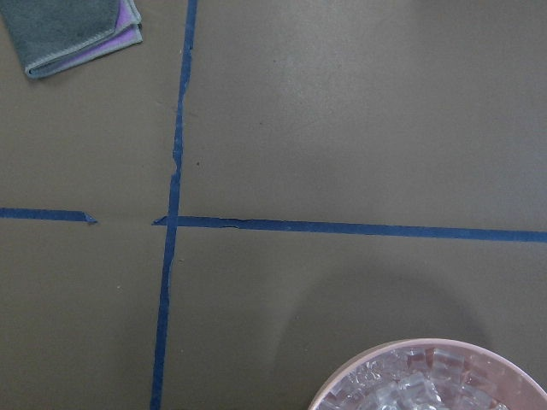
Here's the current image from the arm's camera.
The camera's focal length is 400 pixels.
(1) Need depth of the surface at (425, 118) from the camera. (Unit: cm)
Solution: 39.7 cm
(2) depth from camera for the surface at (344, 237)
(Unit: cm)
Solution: 38.2 cm
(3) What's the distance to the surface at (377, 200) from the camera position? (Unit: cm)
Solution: 38.6 cm
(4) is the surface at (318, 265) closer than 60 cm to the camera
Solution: yes
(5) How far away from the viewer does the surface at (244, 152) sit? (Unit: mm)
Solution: 394 mm
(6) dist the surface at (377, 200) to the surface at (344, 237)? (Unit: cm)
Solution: 4.9 cm
